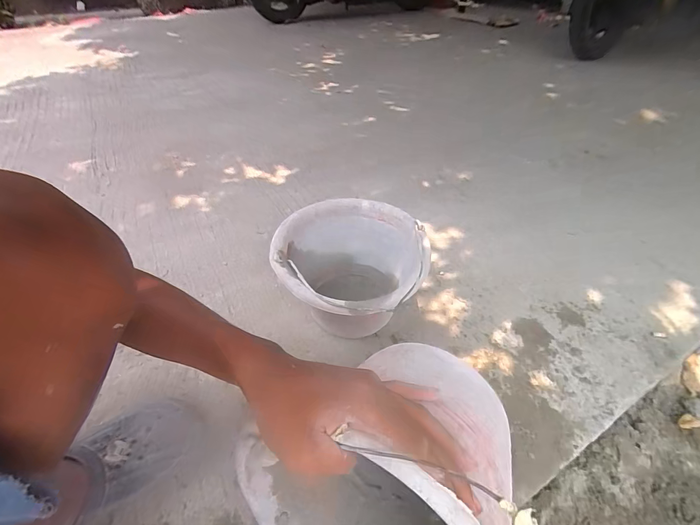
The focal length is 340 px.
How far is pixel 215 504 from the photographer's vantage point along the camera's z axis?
42.5 centimetres

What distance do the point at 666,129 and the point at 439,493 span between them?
1718 mm

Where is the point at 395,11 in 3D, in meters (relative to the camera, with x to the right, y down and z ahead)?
(0.323, -1.782, 2.380)

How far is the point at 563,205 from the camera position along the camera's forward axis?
0.880m

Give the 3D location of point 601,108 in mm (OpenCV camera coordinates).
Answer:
(957, -586, 1275)

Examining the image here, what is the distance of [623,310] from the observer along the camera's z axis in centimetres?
64.6

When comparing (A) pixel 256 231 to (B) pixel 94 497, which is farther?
(A) pixel 256 231

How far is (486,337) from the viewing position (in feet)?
1.977

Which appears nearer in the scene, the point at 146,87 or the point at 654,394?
the point at 654,394

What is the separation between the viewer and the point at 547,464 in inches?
18.14

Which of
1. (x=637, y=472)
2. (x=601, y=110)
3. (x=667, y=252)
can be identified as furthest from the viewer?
(x=601, y=110)

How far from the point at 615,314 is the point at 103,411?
89.5cm

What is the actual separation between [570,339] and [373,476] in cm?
42.4

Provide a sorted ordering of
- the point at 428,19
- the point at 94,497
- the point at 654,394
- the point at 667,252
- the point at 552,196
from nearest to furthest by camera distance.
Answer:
the point at 94,497
the point at 654,394
the point at 667,252
the point at 552,196
the point at 428,19

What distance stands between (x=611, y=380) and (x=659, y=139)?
116.4 centimetres

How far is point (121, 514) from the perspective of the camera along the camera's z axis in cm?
41.6

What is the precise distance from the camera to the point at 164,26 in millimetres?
2017

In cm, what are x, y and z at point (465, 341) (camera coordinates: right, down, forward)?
(20.7, 14.1, 59.9)

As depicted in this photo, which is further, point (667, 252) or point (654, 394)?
point (667, 252)

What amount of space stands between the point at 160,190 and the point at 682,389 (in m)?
1.242

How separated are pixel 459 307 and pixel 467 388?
0.331m

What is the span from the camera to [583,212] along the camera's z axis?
85.2 centimetres

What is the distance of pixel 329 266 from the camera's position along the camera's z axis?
2.142 ft
